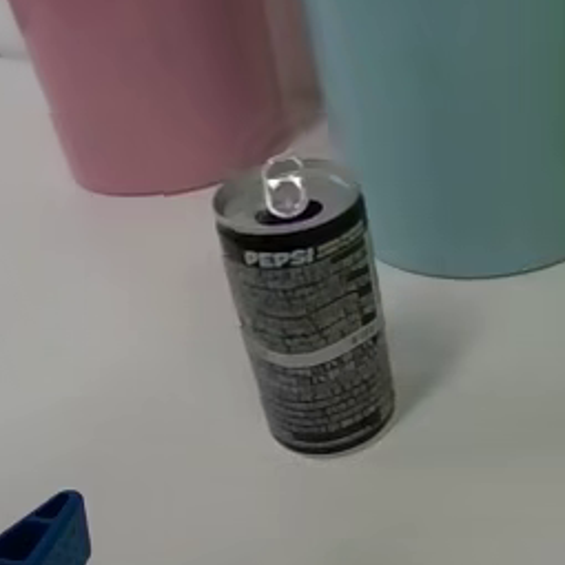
<question>Width across the can at 309,309, please. Use cm. No need to be exact.</question>
<answer>roughly 5 cm</answer>
<question>How long is the can at 309,309 (cm)? No need to be exact.</question>
<answer>roughly 11 cm</answer>
<question>Judging from the image, how far is the light blue bin at 459,12 from the can at 309,309 (cm)? No need to be exact.</question>
<answer>roughly 14 cm</answer>
<question>The light blue bin at 459,12 or the can at 309,309, which one's closer?</question>
<answer>the can</answer>
